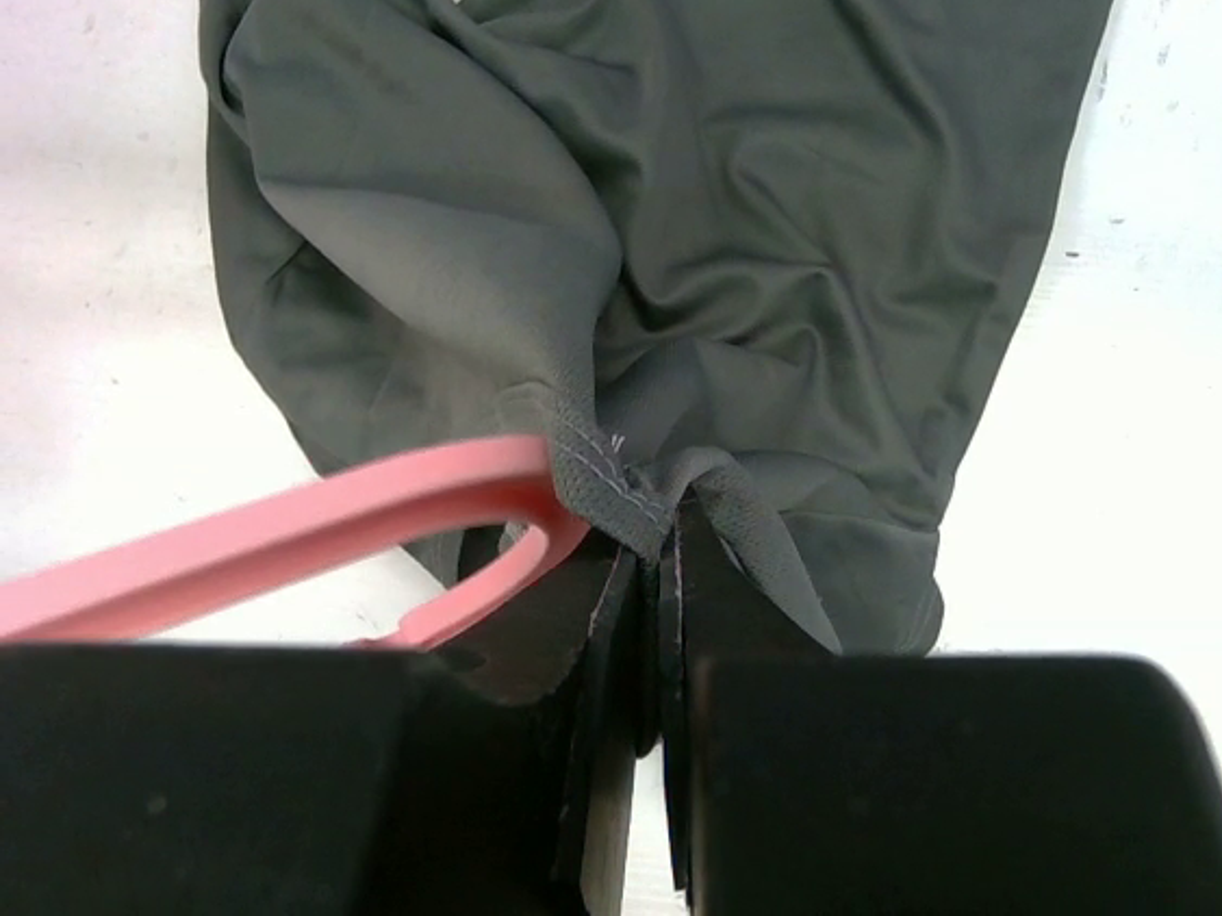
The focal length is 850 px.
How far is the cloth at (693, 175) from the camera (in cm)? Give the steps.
Physical size ≈ 32.5 cm
Edge pixels: (201, 33), (1035, 274)
Size in pixels = sqrt((1035 - 201)^2 + (274 - 33)^2) = 868 px
Depth = focal length * physical size / size in pixels = 850 * 32.5 / 868 = 31.8 cm
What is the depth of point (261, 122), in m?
0.293
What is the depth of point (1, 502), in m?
0.362
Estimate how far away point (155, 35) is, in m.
0.355
